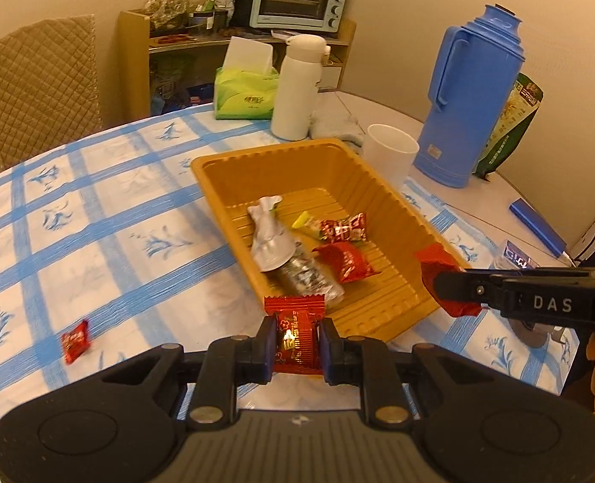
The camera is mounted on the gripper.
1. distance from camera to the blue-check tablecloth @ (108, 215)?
Approximately 34.4cm.
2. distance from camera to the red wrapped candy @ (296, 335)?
Approximately 14.2cm.
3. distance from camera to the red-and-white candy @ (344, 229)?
Approximately 36.3cm.
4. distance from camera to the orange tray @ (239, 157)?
Approximately 36.2cm.
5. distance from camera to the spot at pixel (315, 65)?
Approximately 44.6cm.
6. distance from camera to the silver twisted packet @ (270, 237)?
Approximately 33.1cm.
